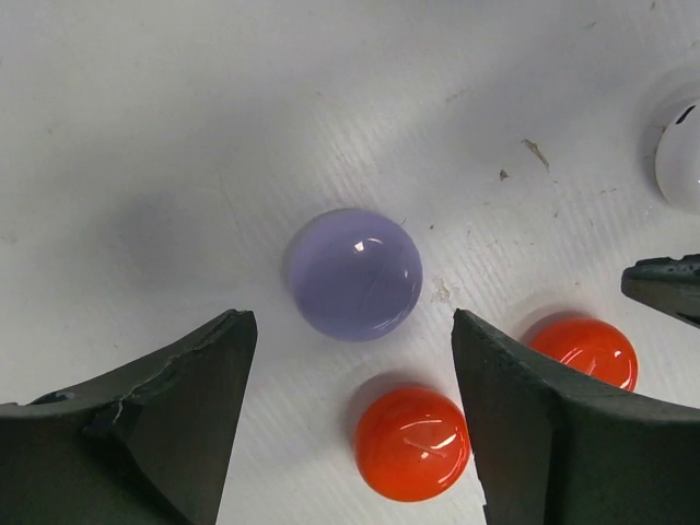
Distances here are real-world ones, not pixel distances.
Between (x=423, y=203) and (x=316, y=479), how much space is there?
12.8 cm

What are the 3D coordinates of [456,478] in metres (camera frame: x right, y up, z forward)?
(0.044, -0.088, 0.177)

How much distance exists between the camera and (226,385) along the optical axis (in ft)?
0.39

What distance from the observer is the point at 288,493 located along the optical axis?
0.19 metres

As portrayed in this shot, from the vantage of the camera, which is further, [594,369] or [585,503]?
[594,369]

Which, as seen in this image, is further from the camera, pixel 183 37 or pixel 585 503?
pixel 183 37

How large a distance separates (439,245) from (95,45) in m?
0.14

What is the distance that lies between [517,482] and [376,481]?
9.7 cm

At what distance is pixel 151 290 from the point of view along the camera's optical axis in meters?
0.16

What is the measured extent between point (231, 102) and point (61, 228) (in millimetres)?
76

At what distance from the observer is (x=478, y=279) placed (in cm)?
17.9

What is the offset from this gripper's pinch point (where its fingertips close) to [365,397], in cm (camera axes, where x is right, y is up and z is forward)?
(0.6, -3.8, 3.4)

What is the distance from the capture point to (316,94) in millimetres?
155

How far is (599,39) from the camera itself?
0.16m

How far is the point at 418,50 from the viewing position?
15.6 centimetres

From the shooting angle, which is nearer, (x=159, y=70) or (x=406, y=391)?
(x=159, y=70)

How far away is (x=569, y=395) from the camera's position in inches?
2.98

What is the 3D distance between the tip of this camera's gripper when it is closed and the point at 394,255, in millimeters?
31

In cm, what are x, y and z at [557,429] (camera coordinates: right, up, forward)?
(3.4, -2.7, 7.0)

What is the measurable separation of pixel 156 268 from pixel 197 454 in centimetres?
8.4

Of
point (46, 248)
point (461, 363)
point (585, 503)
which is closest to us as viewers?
point (585, 503)

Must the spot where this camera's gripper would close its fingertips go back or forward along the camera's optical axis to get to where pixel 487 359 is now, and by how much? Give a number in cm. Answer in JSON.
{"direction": "back", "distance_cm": 4.3}

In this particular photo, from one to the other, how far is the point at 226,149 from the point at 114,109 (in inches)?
1.56

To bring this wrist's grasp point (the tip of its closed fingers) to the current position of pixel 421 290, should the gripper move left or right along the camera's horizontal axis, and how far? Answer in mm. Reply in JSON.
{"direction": "right", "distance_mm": 29}

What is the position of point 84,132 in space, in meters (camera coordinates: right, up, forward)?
(-0.092, 0.046, 0.147)

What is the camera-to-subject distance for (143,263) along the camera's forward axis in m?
0.16

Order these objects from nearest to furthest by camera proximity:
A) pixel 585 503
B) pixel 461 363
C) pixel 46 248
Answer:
1. pixel 585 503
2. pixel 461 363
3. pixel 46 248
